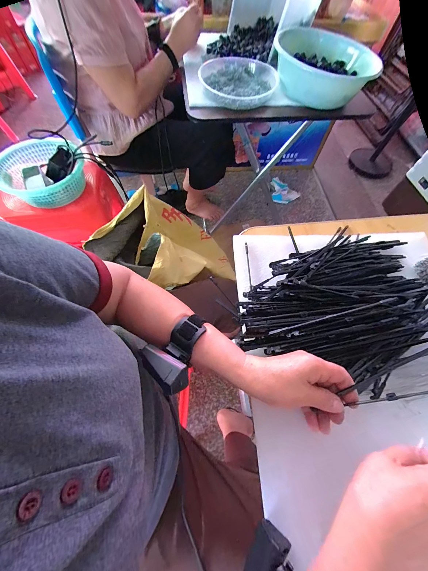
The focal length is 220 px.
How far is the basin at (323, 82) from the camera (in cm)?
63.8
